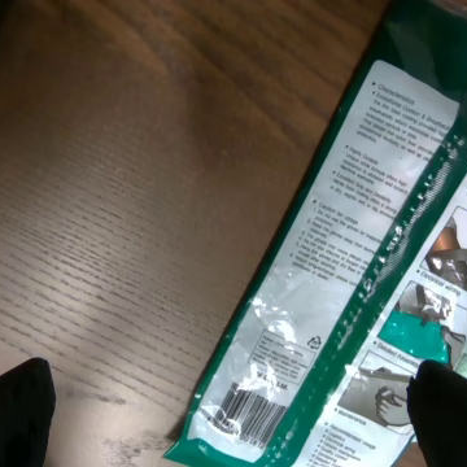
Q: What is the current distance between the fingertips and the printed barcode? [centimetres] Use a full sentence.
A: The printed barcode is located 17 centimeters from the end effector's fingertips.
